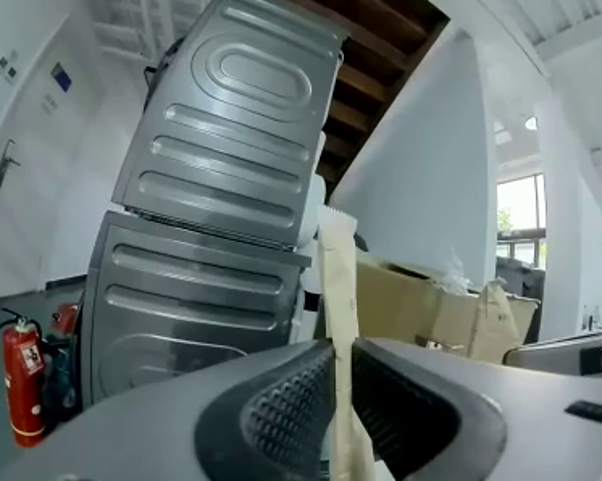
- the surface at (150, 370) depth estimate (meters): 0.522
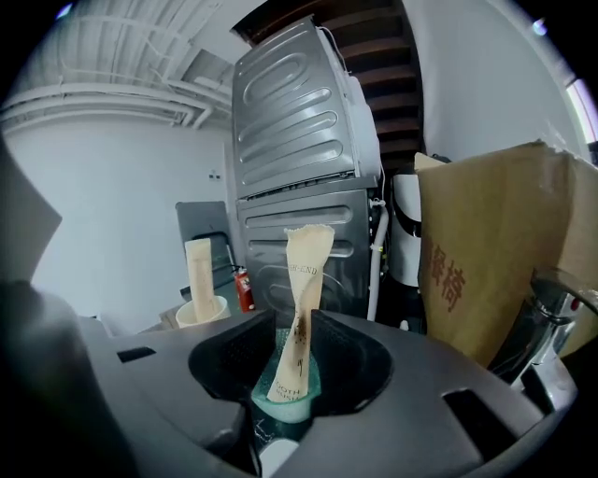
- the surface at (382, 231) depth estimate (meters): 0.350
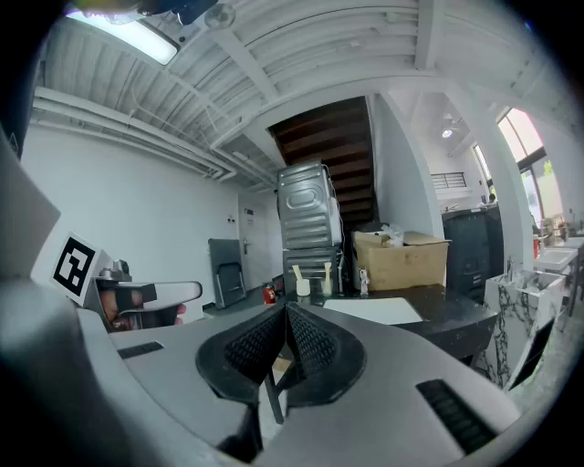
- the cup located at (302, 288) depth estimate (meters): 0.850
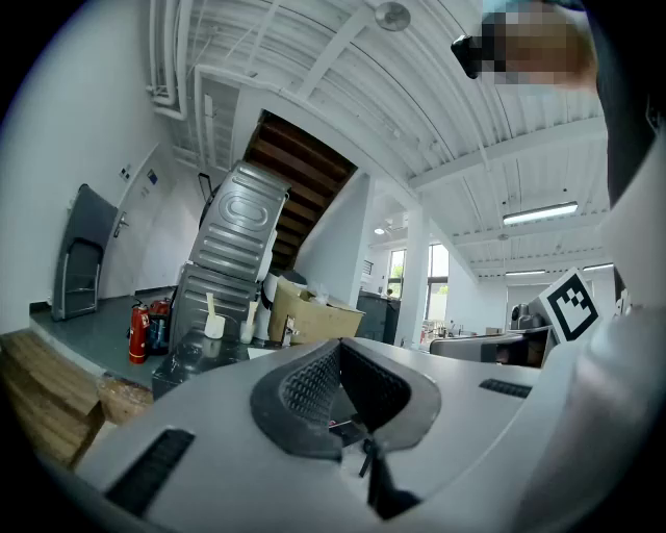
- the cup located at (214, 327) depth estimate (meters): 0.586
